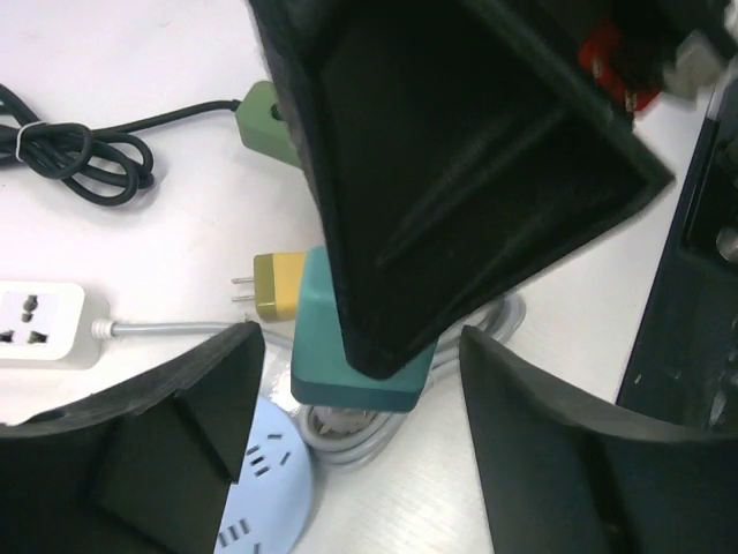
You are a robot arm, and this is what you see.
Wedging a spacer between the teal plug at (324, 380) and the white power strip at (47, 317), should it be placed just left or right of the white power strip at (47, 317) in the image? right
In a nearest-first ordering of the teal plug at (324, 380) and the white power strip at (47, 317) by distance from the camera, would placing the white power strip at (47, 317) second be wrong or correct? correct
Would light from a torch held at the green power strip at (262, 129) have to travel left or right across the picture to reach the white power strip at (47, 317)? left
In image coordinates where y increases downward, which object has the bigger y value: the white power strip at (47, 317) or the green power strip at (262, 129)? the white power strip
